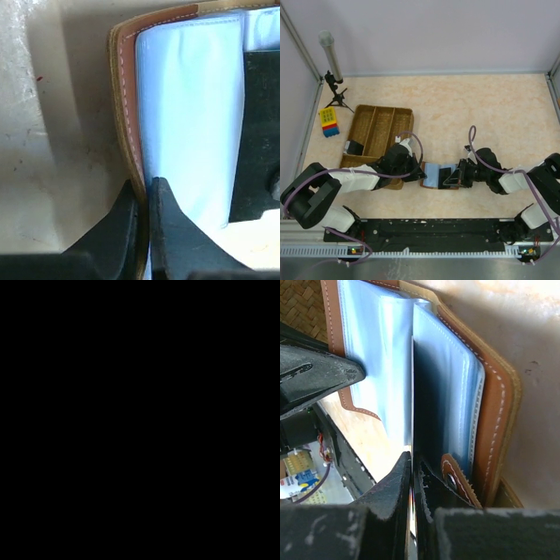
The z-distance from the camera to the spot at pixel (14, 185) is 13.2 cm.
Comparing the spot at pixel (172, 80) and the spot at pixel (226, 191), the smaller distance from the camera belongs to the spot at pixel (172, 80).
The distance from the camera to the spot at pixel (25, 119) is 12.7 cm.
